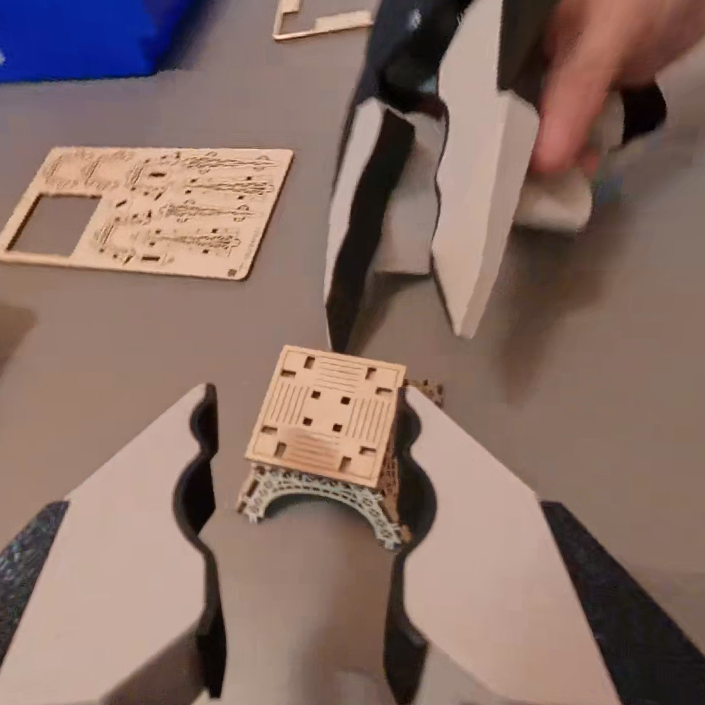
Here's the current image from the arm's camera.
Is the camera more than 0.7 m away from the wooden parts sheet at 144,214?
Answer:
no
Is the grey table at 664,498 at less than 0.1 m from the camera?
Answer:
no
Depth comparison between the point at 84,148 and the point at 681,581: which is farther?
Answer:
the point at 84,148
